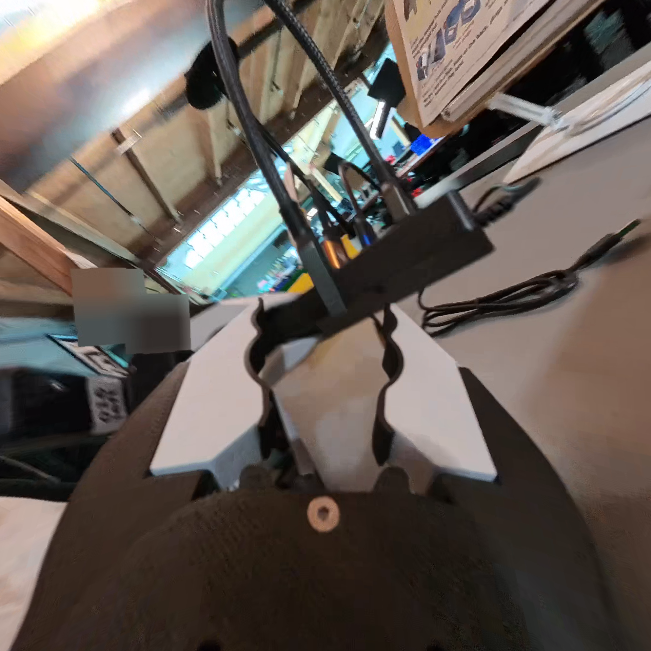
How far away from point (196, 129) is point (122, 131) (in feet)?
5.878

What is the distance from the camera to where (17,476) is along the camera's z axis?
0.226 meters

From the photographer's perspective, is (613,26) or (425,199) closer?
(425,199)

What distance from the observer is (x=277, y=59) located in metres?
4.852

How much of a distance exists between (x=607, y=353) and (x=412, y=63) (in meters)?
0.478

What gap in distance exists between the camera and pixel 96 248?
191.99 inches

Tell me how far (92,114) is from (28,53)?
404 mm

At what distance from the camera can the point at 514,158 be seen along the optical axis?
0.489m

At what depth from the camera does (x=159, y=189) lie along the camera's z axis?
4.552 metres

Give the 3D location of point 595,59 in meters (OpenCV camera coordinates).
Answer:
(1.375, -1.352, 1.390)

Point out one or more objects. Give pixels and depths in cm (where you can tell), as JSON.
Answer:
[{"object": "hub", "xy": [405, 260], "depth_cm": 11.6}, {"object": "loose black cable", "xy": [494, 298]}]

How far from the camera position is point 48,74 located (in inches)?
70.79

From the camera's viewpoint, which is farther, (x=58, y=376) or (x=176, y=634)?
(x=58, y=376)

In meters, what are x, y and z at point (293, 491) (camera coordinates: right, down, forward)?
(-0.031, 0.159, 0.263)

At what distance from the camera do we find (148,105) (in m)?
3.298

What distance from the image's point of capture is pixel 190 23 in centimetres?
208.0

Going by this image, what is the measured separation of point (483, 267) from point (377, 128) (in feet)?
7.496
